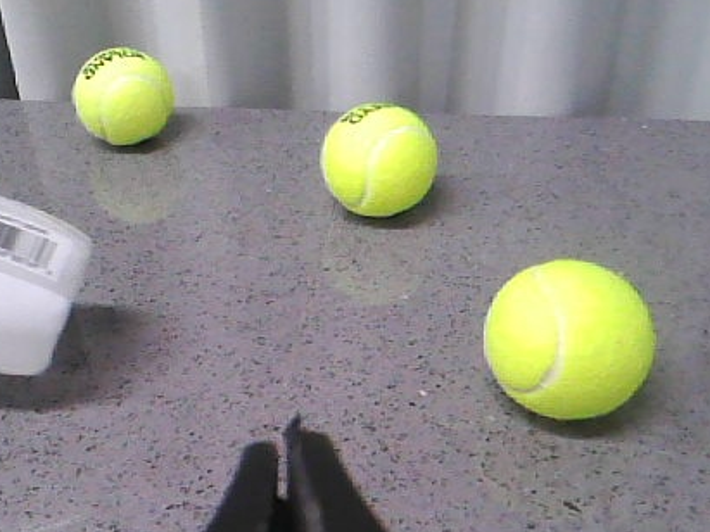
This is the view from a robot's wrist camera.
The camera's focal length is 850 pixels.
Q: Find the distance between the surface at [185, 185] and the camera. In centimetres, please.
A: 55.5cm
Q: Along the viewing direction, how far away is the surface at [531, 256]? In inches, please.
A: 19.1in
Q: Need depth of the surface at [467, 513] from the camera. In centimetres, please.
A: 33.5cm
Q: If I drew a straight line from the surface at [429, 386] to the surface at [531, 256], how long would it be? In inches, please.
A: 5.0in
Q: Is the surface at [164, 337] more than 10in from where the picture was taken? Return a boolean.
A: true
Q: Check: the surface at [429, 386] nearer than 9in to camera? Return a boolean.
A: false
